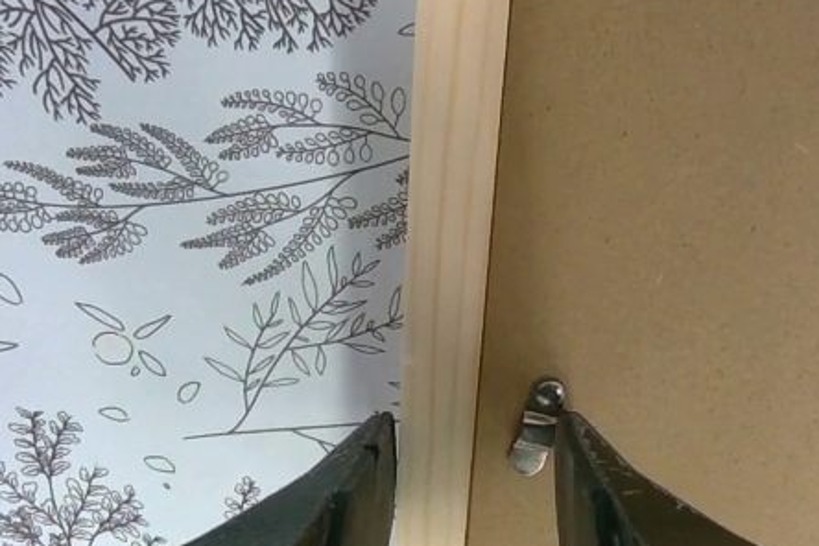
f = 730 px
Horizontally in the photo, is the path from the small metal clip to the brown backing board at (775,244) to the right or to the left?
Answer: Right
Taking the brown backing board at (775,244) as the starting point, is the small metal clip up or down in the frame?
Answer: Down
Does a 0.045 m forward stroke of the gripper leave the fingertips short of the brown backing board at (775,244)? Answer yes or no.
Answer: No
